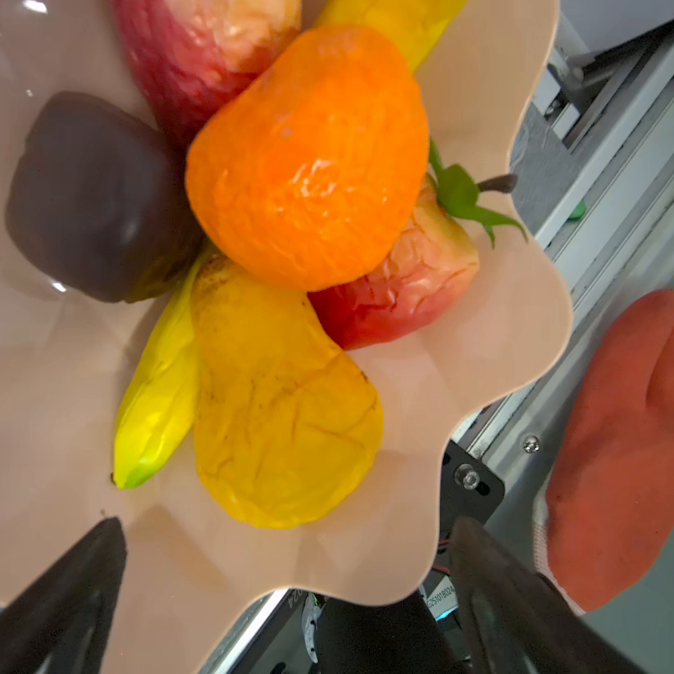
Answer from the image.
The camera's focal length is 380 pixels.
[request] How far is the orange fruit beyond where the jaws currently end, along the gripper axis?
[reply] Roughly 0.020 metres.
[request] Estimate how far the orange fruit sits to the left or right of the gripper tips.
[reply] Just about 0.004 metres to the right.
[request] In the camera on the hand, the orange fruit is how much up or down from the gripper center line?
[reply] I'd say 0.082 metres up.
